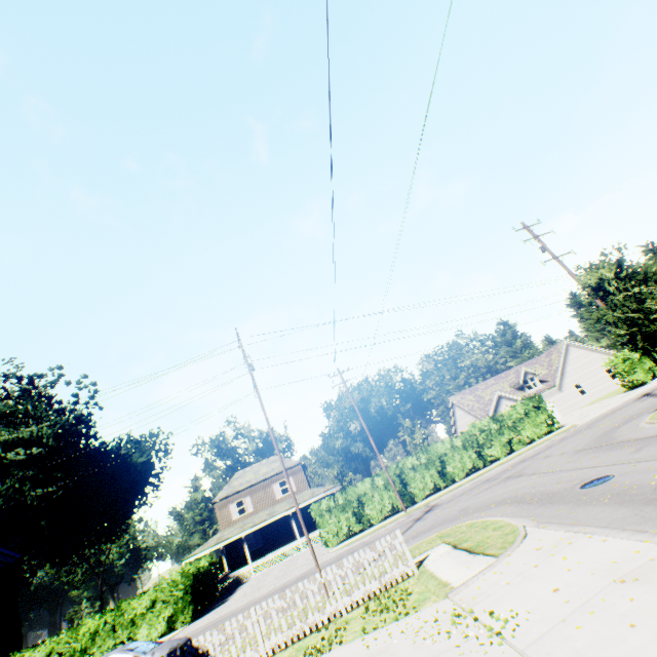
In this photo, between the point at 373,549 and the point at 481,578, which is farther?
the point at 373,549

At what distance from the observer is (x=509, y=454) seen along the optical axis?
28.4 meters

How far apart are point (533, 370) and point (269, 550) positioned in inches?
1456

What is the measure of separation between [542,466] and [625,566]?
43.1 feet

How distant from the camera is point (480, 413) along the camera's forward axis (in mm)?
39312

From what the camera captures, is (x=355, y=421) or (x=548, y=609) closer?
(x=548, y=609)

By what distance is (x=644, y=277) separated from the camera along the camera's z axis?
1414 cm

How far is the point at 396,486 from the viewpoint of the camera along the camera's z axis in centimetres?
2722

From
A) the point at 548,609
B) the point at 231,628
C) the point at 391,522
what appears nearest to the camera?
the point at 548,609

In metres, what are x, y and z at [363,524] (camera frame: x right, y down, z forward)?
(2.81, 15.50, 26.03)

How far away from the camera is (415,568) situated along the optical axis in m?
10.4

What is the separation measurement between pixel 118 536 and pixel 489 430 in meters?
56.1

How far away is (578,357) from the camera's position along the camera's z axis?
4212cm

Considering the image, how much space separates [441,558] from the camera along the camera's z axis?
1027 cm

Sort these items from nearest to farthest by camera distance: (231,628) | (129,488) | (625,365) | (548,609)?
(548,609) → (231,628) → (625,365) → (129,488)

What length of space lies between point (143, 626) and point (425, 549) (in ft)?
70.4

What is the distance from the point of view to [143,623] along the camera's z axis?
21562 mm

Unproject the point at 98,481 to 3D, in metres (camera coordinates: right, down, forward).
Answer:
(-32.12, 21.39, 45.78)

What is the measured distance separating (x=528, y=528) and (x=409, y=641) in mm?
5279

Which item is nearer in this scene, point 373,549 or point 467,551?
point 467,551

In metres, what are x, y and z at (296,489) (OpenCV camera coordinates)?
(-3.64, 18.08, 36.97)

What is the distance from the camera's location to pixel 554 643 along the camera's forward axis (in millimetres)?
4746

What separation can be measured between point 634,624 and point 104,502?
58.6 m
